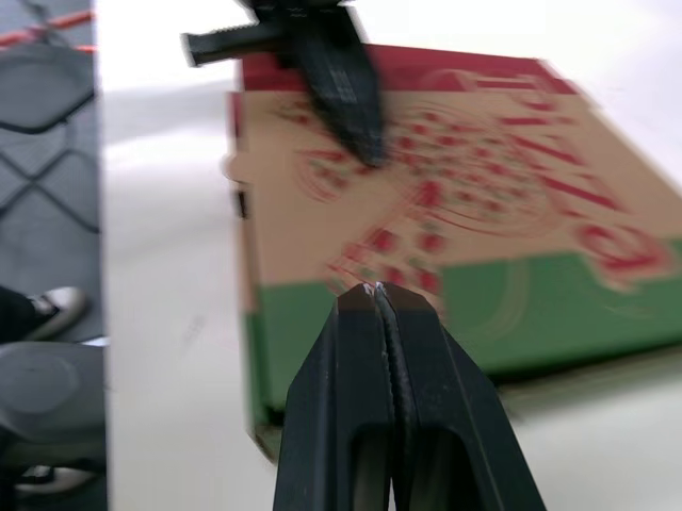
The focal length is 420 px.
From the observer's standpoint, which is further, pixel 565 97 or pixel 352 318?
pixel 565 97

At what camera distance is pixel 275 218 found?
17.4cm

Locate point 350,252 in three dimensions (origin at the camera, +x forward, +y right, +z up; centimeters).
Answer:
(16.4, 0.3, 0.2)

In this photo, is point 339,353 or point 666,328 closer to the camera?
point 339,353

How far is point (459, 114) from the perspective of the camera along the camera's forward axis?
0.731 feet

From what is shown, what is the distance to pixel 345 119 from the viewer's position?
7.07 inches

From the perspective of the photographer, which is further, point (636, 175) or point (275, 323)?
point (636, 175)

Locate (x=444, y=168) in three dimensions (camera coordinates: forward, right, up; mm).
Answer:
(195, 48, 41)

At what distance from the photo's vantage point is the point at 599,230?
7.04 inches

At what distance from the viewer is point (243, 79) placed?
0.228m

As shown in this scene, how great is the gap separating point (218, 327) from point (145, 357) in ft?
0.126

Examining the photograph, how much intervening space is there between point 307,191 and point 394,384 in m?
0.131

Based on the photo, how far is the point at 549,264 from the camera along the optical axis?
6.53 inches

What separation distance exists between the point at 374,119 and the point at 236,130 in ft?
0.237

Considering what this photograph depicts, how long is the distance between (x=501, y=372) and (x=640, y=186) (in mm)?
130

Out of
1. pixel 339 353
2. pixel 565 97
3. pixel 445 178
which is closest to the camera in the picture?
pixel 339 353

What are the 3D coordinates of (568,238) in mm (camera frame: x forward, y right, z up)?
(175, 95, 8)

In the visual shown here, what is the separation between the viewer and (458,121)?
0.717 ft

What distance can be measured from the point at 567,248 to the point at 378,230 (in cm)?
7.9

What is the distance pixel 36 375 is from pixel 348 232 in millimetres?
322

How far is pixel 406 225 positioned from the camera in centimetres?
17.3

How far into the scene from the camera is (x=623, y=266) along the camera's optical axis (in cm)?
16.7

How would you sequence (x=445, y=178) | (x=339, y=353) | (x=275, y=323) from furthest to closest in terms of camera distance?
(x=445, y=178), (x=275, y=323), (x=339, y=353)
